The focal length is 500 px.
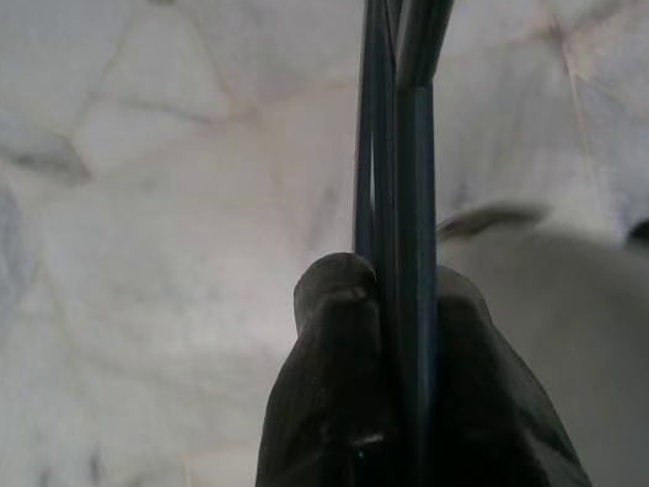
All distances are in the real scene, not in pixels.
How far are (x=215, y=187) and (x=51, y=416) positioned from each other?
0.394 metres

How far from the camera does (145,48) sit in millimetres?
624

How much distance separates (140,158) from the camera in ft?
2.120

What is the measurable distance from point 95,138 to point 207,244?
0.200 meters

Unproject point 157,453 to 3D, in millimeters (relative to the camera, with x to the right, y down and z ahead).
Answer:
(-227, 287, 692)

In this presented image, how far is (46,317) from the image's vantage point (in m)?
0.691

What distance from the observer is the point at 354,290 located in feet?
0.261

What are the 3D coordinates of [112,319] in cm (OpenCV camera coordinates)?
(-28.5, 10.2, 68.0)

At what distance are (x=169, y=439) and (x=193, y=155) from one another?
1.266 ft

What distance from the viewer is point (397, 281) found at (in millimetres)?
67

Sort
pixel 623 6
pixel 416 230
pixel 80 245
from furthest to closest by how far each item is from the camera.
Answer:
pixel 80 245, pixel 623 6, pixel 416 230

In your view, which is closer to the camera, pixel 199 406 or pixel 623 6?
pixel 623 6

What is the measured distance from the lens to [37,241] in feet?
2.228

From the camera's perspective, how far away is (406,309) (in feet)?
0.216

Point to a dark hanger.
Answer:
(402, 95)

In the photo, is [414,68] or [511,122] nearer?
[414,68]

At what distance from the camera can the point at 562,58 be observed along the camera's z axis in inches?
22.58

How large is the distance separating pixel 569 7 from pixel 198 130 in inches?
18.59
